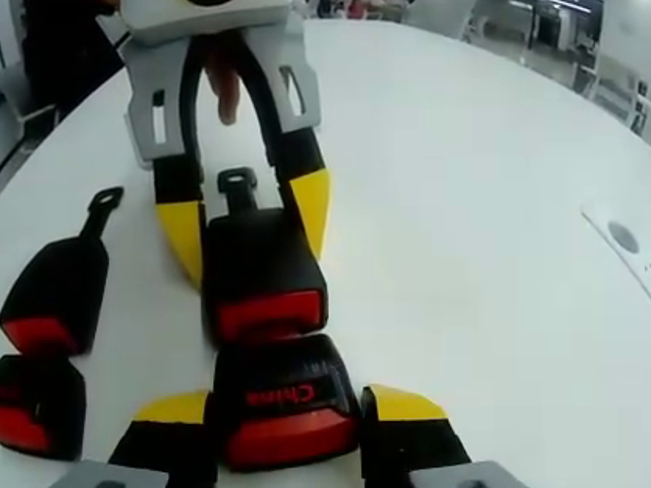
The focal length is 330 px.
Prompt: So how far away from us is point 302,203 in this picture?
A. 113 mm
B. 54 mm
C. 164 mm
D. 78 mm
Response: C. 164 mm

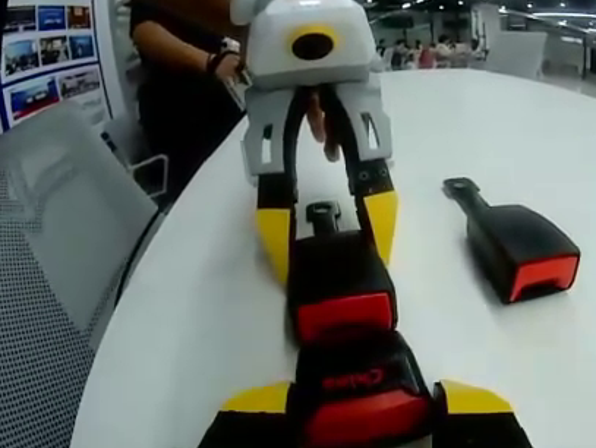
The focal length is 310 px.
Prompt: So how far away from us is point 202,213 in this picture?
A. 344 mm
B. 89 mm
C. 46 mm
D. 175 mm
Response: A. 344 mm

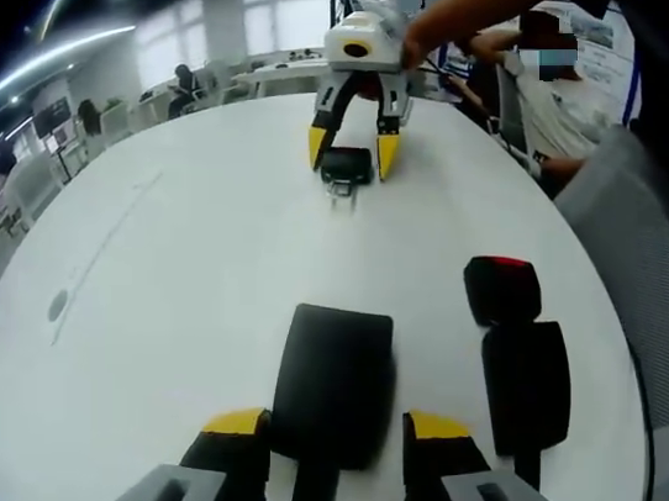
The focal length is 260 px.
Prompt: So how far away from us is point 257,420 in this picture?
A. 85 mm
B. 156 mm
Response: A. 85 mm

